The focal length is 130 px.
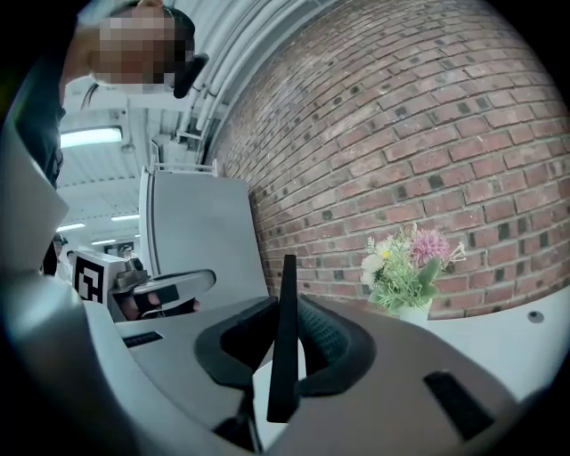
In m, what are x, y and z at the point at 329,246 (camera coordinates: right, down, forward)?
(0.170, 0.083, 0.526)

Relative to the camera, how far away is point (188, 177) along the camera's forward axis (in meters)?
0.578

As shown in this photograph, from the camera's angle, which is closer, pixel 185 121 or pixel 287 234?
pixel 287 234

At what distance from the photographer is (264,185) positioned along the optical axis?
0.811 m

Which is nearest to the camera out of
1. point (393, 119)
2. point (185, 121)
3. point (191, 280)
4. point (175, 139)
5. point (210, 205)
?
point (191, 280)

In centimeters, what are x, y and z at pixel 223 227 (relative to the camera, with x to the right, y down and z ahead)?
(-33.5, 0.9, 66.2)

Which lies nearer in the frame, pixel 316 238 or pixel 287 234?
pixel 316 238

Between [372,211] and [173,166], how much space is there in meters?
1.610

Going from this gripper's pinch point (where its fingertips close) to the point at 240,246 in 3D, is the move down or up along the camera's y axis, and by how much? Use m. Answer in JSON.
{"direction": "down", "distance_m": 0.059}

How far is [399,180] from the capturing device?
328 millimetres

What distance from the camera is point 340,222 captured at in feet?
1.581

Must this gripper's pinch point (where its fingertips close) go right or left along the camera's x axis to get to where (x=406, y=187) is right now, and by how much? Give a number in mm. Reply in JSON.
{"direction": "right", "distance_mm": 365}

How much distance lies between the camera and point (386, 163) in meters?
0.346

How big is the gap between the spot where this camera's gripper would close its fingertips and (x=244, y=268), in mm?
651

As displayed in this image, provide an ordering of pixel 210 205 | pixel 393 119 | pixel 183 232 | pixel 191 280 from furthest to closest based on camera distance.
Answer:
1. pixel 210 205
2. pixel 183 232
3. pixel 393 119
4. pixel 191 280

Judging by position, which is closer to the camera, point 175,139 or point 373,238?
point 373,238

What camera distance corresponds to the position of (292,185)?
641 mm

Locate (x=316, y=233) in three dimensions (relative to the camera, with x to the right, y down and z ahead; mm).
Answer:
(126, 34, 564)

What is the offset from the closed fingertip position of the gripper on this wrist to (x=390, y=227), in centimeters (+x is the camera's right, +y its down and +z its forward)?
(33.2, -4.8, 25.4)

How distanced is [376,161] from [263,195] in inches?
25.04

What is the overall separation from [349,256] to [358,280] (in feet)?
0.331

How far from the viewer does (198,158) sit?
1.854 m

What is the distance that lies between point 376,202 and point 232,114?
168.4 centimetres

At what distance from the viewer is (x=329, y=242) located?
1.710 feet

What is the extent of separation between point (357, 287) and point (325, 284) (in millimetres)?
143

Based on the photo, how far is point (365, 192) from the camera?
0.407 meters

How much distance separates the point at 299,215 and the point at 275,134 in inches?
20.06
